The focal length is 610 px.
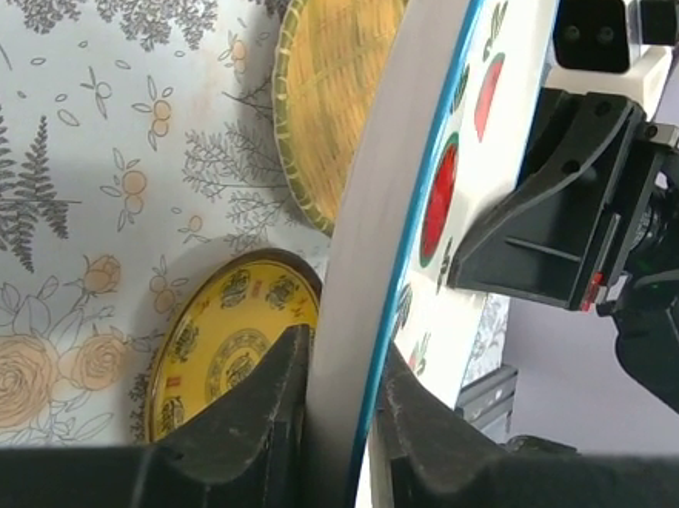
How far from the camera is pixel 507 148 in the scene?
0.252m

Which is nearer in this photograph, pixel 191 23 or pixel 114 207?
pixel 114 207

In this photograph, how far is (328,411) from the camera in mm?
99

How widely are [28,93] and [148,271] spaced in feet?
0.310

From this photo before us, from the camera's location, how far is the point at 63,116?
24.2 centimetres

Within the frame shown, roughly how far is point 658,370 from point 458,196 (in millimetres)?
213

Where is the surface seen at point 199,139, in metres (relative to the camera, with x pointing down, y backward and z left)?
(-0.057, -0.302, 0.070)

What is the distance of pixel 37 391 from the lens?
9.74 inches

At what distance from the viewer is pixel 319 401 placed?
0.100 m

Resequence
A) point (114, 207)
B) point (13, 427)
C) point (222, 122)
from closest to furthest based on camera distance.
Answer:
point (13, 427), point (114, 207), point (222, 122)

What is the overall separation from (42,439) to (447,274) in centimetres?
18.3

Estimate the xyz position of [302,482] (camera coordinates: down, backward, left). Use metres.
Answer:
(0.039, -0.101, 0.006)

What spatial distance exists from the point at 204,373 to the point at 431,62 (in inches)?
10.36

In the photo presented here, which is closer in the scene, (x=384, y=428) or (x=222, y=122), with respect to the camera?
(x=384, y=428)

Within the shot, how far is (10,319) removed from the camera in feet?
0.768

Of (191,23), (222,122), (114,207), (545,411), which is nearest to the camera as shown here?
(114,207)

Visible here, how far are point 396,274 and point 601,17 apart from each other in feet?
0.836

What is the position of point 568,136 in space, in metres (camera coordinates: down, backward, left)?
(-0.054, -0.277, -0.105)

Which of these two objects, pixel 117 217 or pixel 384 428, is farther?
pixel 117 217

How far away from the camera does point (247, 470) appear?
0.062 m

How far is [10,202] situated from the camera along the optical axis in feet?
0.750

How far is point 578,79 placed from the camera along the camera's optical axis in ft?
1.041

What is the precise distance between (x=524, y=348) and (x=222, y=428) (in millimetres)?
783
